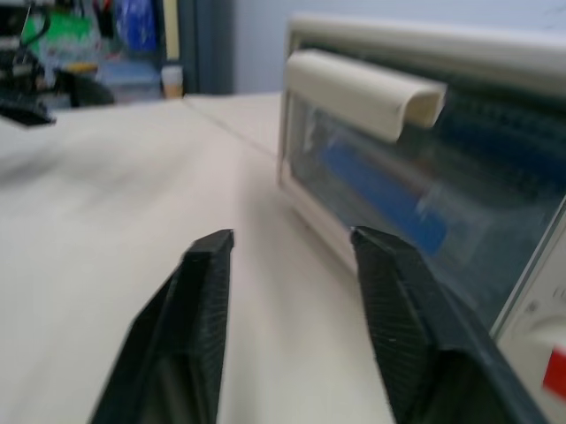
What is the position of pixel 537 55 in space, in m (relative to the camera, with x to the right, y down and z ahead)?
(0.109, -0.066, 0.145)

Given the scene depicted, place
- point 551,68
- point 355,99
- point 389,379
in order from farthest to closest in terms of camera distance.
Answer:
1. point 355,99
2. point 551,68
3. point 389,379

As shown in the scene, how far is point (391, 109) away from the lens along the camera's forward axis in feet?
0.563

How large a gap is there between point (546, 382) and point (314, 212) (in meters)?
0.189

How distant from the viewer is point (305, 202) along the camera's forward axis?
315 millimetres

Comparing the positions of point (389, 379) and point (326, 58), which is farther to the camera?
point (326, 58)

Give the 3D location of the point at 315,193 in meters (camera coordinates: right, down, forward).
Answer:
(0.033, -0.016, 0.308)

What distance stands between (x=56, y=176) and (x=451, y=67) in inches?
16.65

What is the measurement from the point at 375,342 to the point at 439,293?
0.071 feet

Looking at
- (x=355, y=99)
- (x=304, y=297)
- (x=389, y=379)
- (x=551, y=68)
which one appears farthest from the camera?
(x=304, y=297)

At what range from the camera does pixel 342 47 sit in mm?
254

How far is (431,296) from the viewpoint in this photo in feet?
0.204

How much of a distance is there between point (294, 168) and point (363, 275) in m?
0.248

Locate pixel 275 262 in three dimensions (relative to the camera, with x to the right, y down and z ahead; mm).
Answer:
(-2, 44, 294)

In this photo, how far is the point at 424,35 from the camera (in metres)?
0.187

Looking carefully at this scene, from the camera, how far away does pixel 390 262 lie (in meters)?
0.071

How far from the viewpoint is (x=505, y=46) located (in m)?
0.155

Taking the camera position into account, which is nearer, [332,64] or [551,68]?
[551,68]

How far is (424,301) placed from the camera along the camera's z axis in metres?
0.061

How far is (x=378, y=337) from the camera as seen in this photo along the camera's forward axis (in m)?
0.076

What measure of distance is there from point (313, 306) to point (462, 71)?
174 mm

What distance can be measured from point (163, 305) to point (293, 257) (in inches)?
9.41

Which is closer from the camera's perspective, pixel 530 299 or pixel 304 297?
pixel 530 299
